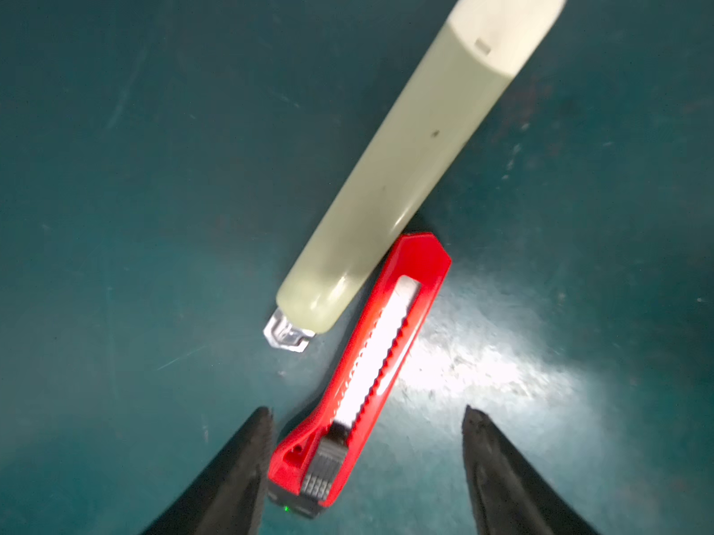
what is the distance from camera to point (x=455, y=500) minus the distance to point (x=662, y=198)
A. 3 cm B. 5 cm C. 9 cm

B

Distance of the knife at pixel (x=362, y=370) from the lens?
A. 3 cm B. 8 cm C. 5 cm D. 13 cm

D

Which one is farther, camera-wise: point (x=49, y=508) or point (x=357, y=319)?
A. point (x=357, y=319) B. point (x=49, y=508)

B

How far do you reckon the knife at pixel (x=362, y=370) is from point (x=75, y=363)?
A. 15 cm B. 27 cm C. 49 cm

A

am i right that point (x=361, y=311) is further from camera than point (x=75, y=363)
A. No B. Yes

A

